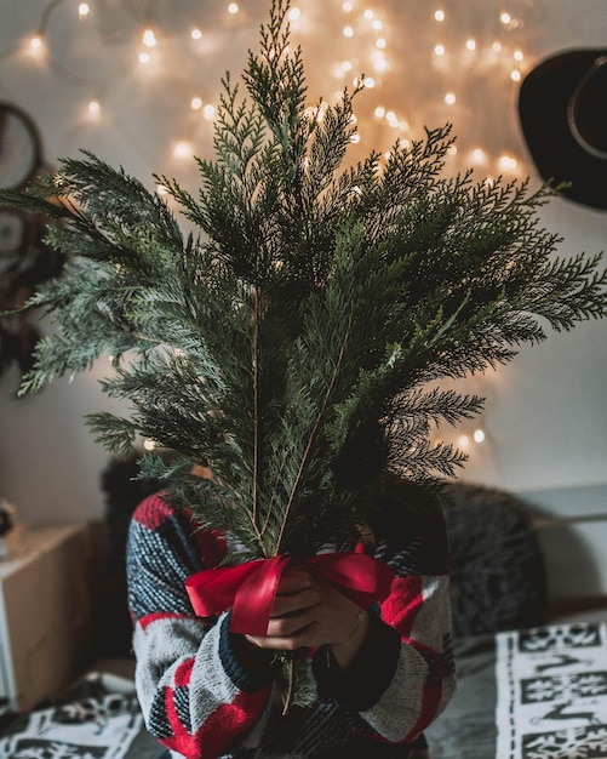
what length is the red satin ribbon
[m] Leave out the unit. 0.23
